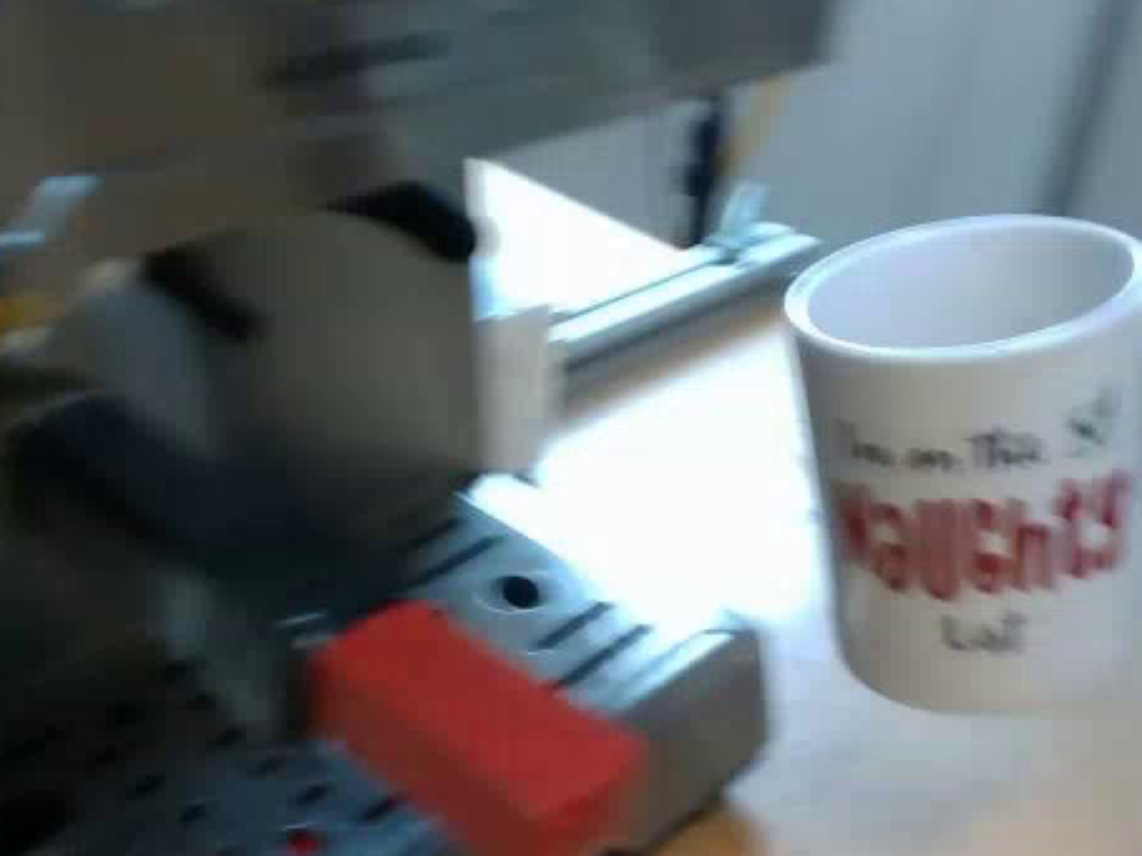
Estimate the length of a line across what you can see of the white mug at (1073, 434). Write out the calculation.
Actual size ~ 11.3 cm
Opposite edges: (1040, 218), (1111, 683)
Apparent size = sqrt((1111 - 1040)**2 + (683 - 218)**2) = 470 px
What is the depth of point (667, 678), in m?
0.437
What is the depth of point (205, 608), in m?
0.221
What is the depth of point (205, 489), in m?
0.232
